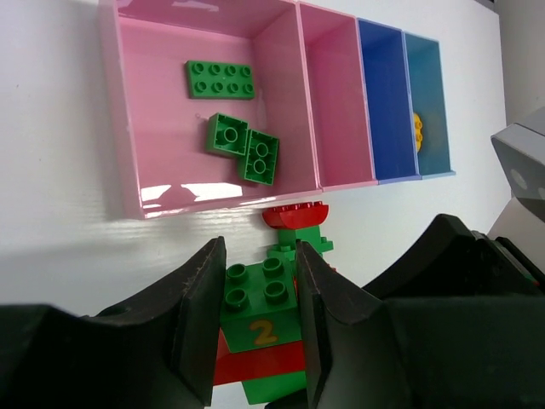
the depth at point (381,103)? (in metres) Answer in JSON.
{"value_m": 0.395}

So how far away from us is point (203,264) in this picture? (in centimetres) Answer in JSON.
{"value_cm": 11.1}

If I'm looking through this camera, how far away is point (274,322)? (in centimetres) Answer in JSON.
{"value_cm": 12.9}

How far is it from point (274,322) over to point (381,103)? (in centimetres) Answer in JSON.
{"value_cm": 33.8}

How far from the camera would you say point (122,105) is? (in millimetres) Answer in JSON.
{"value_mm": 216}

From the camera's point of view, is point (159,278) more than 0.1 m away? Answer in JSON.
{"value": true}

